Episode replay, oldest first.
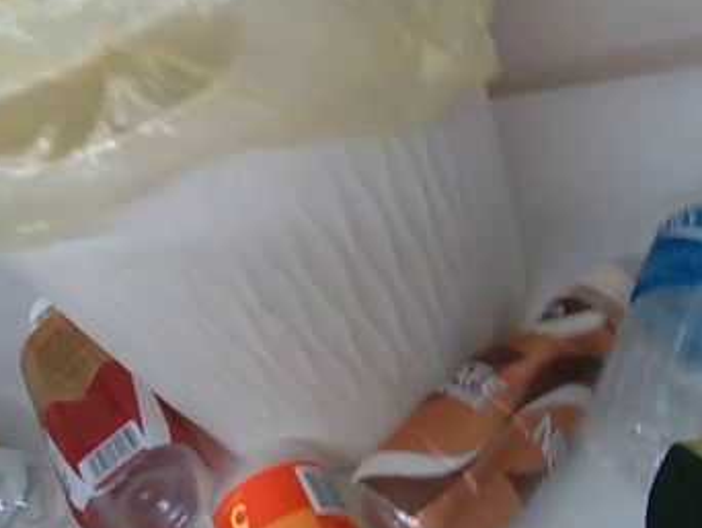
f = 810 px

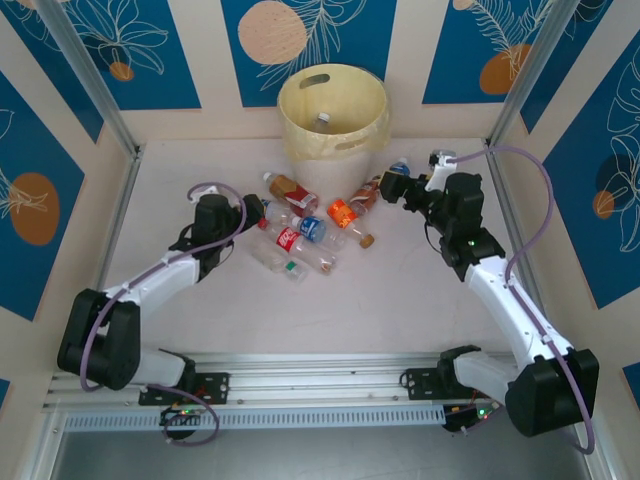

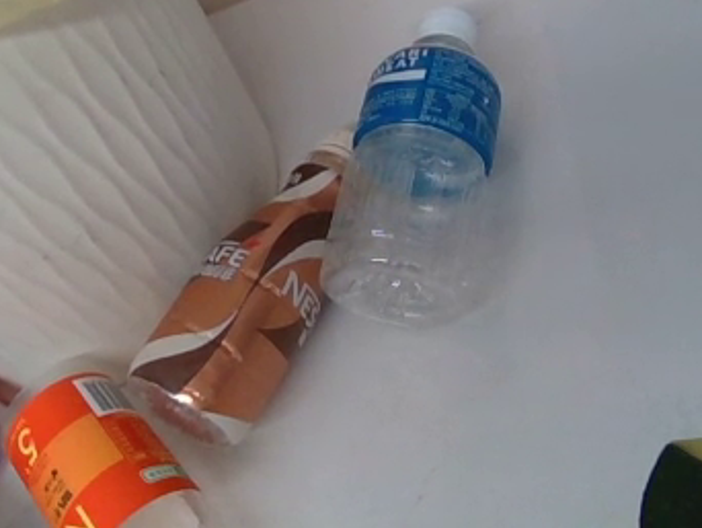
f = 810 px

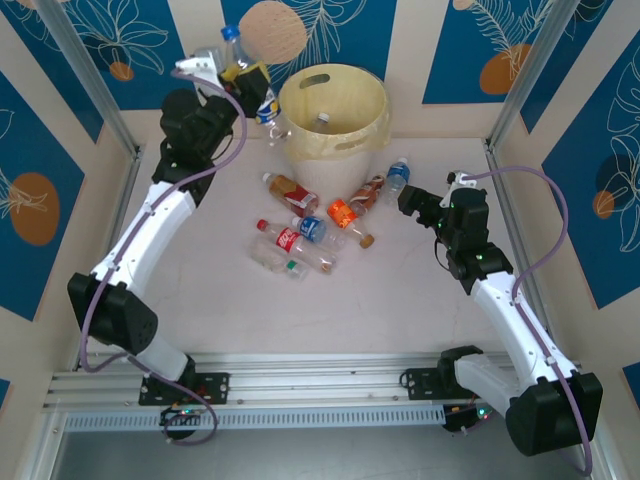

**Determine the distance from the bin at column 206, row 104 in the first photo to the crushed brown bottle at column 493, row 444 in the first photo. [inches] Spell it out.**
eight inches

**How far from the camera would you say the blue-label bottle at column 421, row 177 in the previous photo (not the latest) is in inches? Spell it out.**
fourteen inches

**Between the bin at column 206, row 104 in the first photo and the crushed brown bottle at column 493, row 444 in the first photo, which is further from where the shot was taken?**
the crushed brown bottle

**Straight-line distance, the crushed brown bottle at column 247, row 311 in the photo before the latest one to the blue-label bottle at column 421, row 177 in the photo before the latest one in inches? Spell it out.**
four inches

